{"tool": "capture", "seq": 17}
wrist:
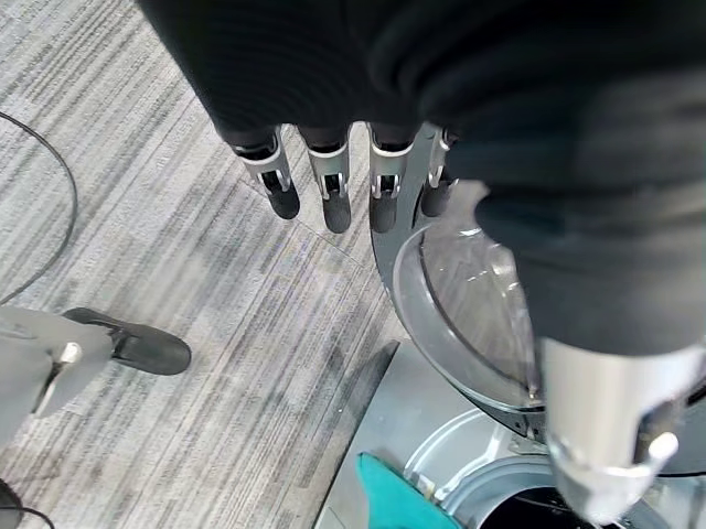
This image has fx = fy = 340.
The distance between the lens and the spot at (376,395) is 730 mm.
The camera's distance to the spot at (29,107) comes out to 455 mm.
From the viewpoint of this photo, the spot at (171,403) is 548 mm away.
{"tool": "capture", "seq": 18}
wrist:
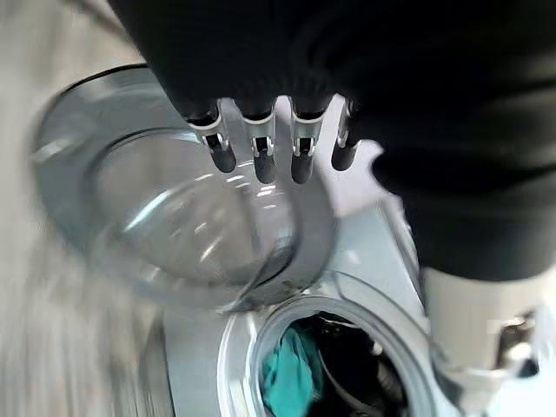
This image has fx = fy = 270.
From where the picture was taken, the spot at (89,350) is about 553 mm away.
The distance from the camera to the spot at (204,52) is 62 mm.
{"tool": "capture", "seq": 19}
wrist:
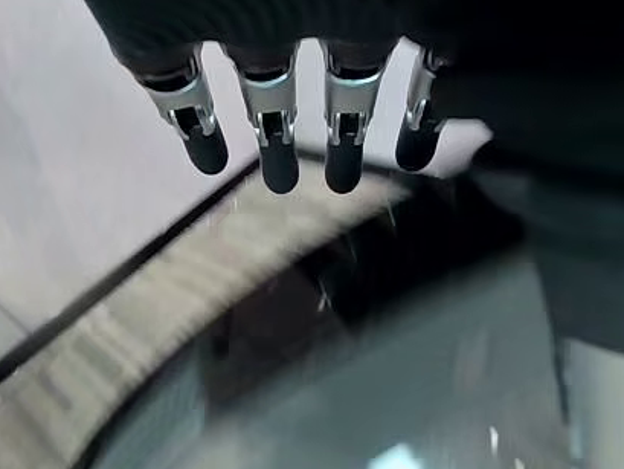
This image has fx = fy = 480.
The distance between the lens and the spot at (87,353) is 848 mm.
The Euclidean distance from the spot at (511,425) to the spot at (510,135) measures 158 mm.
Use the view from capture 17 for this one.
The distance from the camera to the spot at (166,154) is 533 mm.
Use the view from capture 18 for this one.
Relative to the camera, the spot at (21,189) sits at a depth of 546 mm.
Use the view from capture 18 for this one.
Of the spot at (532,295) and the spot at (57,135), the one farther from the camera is the spot at (57,135).
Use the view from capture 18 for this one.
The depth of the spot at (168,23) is 66 mm.
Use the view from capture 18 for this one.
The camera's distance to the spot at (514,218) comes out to 55 mm.
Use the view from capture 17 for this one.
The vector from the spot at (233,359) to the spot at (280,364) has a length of 85 mm.
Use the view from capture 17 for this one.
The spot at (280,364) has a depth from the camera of 635 mm.
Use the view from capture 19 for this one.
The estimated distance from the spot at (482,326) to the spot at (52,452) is 763 mm.
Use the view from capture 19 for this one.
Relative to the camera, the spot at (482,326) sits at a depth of 175 mm.
